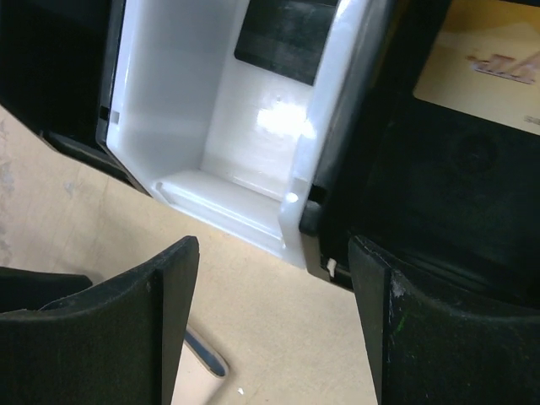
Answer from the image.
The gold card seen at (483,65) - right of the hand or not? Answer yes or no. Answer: yes
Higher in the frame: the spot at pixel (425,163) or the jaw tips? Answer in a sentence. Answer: The spot at pixel (425,163) is higher in the frame.
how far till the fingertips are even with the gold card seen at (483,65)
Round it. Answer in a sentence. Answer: The remaining forward travel before the fingers are even with the gold card seen at (483,65) is 8 cm.
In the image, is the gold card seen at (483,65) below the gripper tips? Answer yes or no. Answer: No.
